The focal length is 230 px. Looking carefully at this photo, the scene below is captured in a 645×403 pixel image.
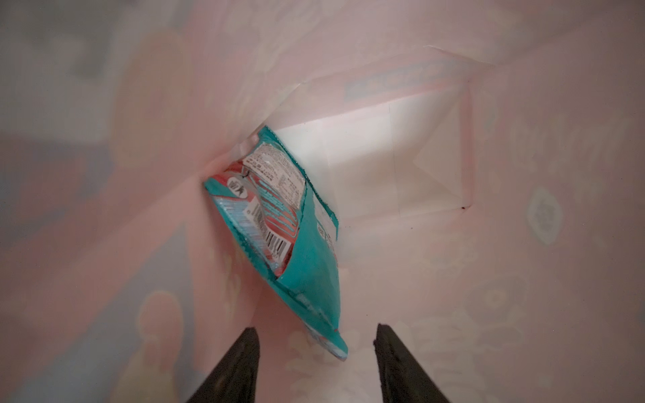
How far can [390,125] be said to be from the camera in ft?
0.80

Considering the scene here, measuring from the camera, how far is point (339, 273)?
0.815 feet

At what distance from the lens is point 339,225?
0.27 m

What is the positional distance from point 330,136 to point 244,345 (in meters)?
0.21

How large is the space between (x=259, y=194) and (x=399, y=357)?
0.12 metres

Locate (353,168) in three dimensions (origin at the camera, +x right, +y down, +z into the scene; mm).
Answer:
(40, -47, 260)

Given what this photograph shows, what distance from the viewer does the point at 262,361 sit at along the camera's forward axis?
0.18 meters

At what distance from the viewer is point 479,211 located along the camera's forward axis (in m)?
0.24

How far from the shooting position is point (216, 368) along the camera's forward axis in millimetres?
71

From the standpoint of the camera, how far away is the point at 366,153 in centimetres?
25.4

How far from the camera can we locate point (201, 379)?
0.442 feet

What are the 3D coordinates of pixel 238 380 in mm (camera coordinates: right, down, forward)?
(-25, 50, 72)

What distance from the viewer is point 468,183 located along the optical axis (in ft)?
0.82

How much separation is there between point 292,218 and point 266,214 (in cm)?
2.3

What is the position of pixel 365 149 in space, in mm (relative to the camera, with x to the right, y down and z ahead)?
(53, -65, 253)
